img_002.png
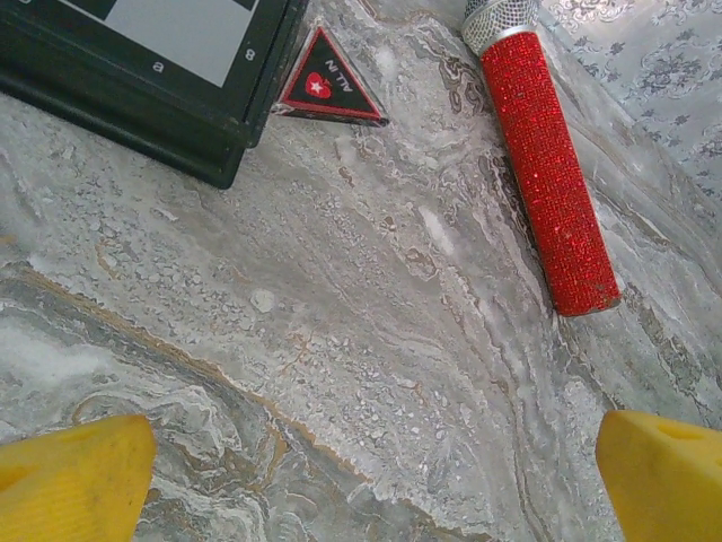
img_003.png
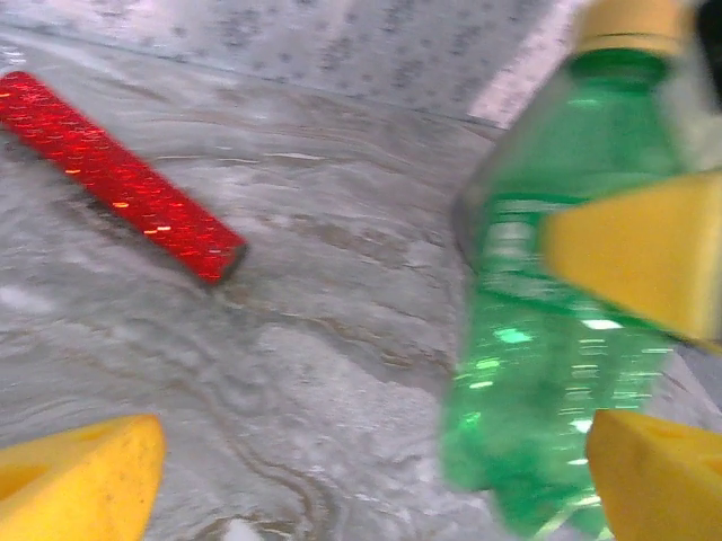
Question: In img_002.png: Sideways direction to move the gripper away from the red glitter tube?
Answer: Left.

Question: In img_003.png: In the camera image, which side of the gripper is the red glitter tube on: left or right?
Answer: Left.

